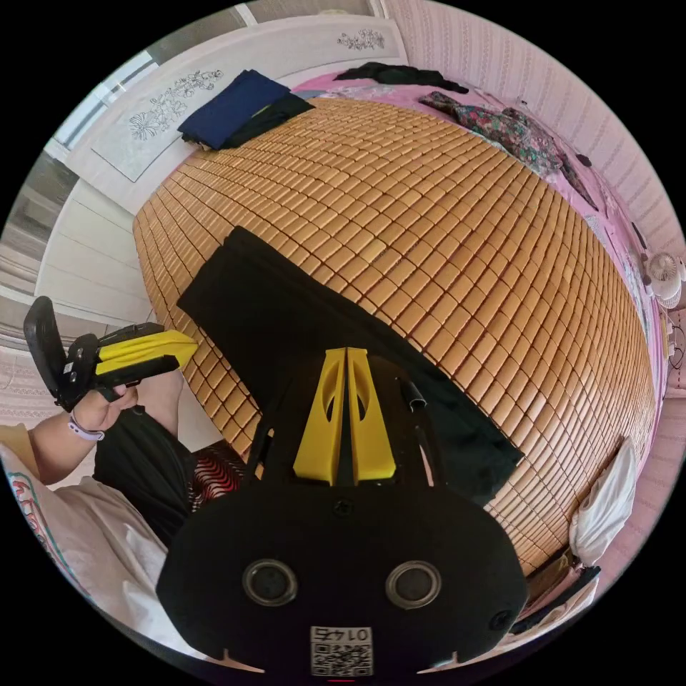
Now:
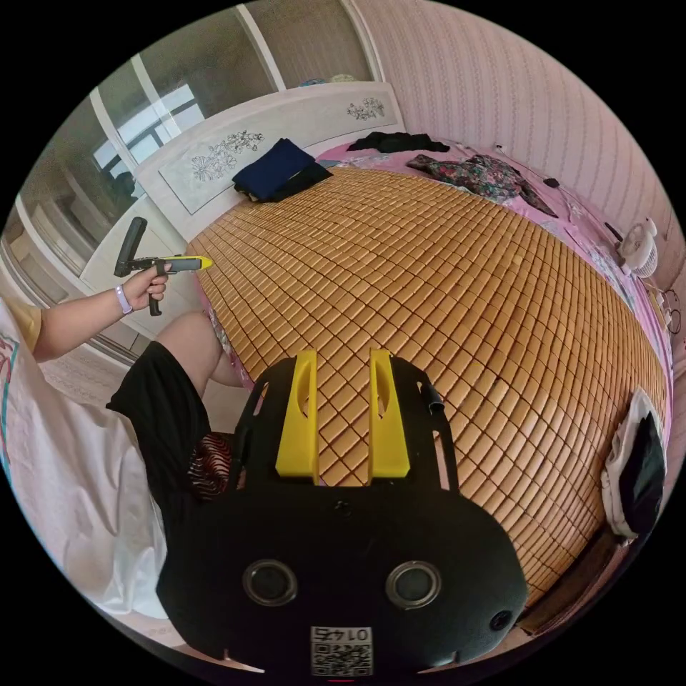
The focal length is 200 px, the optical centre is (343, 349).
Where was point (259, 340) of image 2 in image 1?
[225, 393]
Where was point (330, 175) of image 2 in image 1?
[311, 107]
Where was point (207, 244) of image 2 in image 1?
[152, 218]
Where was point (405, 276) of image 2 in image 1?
[432, 296]
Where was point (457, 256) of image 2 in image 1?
[503, 263]
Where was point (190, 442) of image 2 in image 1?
[184, 490]
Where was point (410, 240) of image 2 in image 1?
[438, 222]
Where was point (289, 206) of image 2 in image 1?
[251, 153]
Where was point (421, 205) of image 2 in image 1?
[449, 160]
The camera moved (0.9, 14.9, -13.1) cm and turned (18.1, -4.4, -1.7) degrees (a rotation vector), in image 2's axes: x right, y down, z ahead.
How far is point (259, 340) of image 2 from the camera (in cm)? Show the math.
In image 1: (225, 393)
Lens distortion: too large to triangulate
Estimated depth: about 35.8 cm
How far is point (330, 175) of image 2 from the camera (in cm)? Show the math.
In image 1: (311, 107)
Lens distortion: too large to triangulate
Estimated depth: about 69.9 cm
